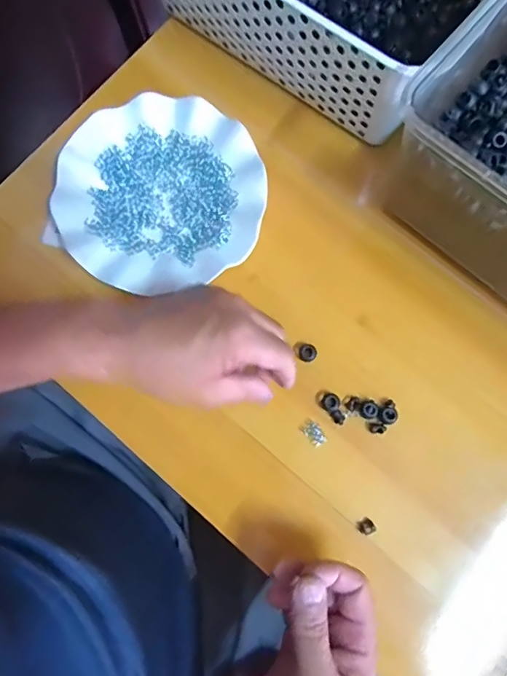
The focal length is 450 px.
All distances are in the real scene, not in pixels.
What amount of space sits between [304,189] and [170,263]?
0.17 metres

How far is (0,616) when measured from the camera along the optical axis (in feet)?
0.76

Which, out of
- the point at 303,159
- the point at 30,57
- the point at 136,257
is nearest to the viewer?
the point at 136,257

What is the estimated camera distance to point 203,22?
0.42 m

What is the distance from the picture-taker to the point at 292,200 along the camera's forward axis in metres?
0.47

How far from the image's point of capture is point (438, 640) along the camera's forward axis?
37.3 centimetres

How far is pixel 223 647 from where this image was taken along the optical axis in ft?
1.38

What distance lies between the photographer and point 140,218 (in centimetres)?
41.3

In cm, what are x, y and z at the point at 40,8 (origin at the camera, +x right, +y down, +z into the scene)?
(-36.2, -55.9, 77.0)

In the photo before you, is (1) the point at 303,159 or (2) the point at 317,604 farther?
(1) the point at 303,159

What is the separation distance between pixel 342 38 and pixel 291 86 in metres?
0.10

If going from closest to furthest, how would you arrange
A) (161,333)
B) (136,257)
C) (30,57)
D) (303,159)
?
(161,333), (136,257), (303,159), (30,57)

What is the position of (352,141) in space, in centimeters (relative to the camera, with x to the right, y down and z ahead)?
(9.5, -18.7, 43.2)

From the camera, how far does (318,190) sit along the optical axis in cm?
46.6

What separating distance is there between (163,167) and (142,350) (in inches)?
8.36

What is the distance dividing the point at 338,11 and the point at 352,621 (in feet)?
1.62

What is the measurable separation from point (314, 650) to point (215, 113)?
1.384ft

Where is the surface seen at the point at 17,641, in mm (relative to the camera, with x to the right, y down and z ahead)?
(-120, 155, 231)

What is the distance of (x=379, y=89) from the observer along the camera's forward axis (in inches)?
13.85

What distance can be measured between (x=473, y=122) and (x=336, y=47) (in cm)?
12.7

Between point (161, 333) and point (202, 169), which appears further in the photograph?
point (202, 169)

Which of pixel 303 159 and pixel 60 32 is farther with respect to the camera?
pixel 60 32

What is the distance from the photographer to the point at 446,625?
1.234ft
